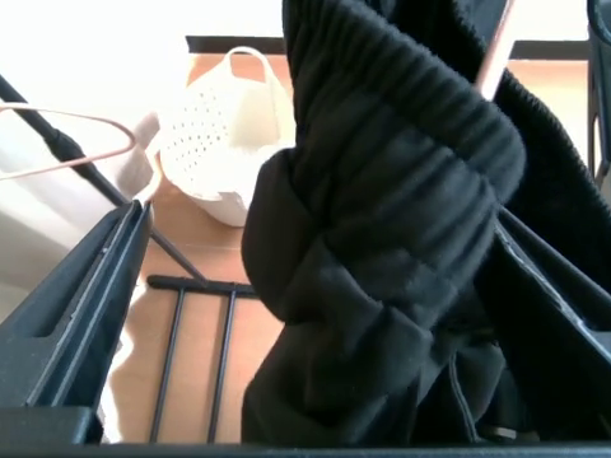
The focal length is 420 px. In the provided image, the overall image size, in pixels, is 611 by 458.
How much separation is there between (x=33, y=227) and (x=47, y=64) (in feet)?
1.236

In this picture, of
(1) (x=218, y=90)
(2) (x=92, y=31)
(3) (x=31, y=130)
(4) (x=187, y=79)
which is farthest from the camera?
(4) (x=187, y=79)

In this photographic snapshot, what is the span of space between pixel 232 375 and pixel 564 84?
4.848 ft

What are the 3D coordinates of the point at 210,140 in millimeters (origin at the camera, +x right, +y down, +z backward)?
(-335, -313, -1453)

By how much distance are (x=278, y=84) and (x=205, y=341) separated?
0.812 metres

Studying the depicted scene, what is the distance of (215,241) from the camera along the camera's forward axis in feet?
4.613

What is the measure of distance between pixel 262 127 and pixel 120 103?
46.1 centimetres

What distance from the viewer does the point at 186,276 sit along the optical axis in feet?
4.468

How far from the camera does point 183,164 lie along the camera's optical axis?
131.5cm

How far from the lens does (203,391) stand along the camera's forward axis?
1.217 m

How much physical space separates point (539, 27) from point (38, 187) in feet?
5.394

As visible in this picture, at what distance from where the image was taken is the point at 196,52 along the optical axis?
1.752 m

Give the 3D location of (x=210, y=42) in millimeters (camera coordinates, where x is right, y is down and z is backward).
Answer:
(-396, -781, -1712)

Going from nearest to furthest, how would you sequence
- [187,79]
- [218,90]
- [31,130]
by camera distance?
1. [31,130]
2. [218,90]
3. [187,79]

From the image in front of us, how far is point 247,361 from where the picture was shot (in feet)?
4.078

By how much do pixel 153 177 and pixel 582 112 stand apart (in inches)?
57.56

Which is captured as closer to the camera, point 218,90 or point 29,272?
point 29,272

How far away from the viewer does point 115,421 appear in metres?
1.194

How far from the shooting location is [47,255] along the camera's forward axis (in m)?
0.972

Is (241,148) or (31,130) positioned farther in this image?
(241,148)

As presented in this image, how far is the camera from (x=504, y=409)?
3.039 ft

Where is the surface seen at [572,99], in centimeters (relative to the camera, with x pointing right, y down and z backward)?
(89.8, -43.7, -147.0)

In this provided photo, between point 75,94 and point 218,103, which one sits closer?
point 75,94
